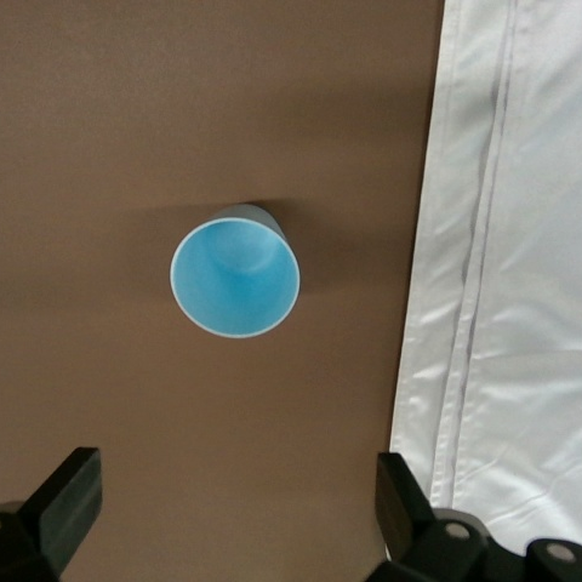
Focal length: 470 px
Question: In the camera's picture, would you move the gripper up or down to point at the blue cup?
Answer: up

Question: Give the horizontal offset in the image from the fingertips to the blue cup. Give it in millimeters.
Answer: left by 17

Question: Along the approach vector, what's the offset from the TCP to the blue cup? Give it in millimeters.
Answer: 204

